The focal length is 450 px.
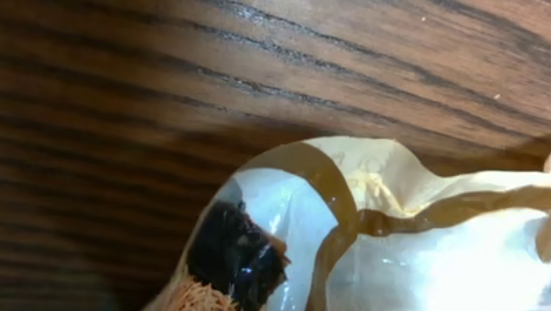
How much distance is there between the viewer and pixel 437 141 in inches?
3.78

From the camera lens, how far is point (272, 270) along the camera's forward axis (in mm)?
73

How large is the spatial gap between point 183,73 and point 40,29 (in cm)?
2.3

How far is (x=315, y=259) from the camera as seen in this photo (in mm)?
79

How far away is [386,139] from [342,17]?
2.6 centimetres

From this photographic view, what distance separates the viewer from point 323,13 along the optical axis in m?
0.083

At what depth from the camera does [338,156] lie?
0.088 metres

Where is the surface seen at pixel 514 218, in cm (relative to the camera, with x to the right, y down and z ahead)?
(5.3, 1.4, 9.6)

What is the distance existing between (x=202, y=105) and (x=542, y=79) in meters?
0.074

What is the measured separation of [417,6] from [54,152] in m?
0.072

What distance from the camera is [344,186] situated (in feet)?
0.279

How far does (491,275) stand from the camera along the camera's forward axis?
0.097 meters

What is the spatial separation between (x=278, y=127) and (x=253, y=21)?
20mm

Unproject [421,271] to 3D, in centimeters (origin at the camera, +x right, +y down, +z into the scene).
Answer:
(3.0, 2.4, 9.1)

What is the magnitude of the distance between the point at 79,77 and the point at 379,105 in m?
0.056

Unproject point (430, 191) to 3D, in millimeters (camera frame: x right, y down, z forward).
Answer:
(33, 8, 93)

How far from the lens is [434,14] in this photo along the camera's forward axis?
8.8cm

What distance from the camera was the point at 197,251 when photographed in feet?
0.238

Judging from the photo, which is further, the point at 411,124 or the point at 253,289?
the point at 411,124

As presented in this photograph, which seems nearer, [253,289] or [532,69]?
[253,289]

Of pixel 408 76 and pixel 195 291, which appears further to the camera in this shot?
pixel 408 76
